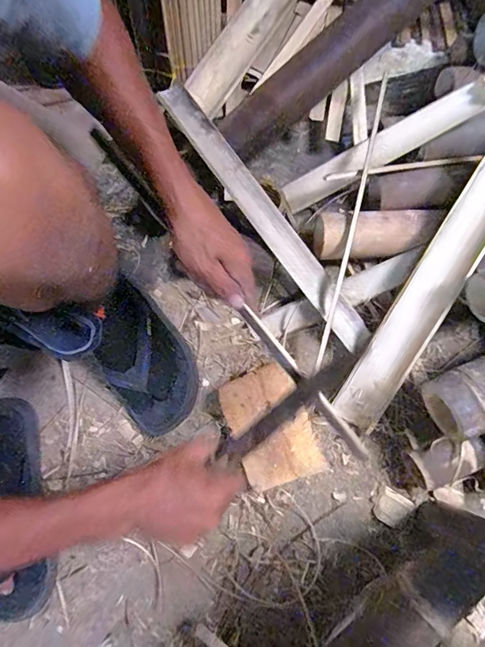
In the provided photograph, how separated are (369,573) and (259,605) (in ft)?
0.514

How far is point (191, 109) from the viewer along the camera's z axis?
0.603m

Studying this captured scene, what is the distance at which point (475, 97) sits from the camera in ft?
1.982

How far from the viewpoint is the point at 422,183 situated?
63.5 cm

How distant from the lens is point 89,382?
654 millimetres

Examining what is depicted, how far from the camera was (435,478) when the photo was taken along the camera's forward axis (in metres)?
0.555

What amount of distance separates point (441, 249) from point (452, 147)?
7.30 inches

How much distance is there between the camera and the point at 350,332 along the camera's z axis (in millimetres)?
623

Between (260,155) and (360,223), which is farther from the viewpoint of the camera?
(260,155)

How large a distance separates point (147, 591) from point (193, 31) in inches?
32.11

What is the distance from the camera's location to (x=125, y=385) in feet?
1.983

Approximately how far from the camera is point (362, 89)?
2.247 ft

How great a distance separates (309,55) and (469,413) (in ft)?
1.821

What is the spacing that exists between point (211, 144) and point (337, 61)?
0.232 m

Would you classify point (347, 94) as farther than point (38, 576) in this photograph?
Yes

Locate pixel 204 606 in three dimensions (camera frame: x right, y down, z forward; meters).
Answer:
(-0.053, 0.390, 0.573)

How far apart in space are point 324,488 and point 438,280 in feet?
1.150

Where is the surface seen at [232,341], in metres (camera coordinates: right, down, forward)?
(-0.015, 0.029, 0.658)

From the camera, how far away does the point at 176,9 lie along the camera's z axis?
0.582 meters

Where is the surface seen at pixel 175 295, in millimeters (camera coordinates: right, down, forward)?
(-110, -45, 680)

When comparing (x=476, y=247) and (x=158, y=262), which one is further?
(x=158, y=262)
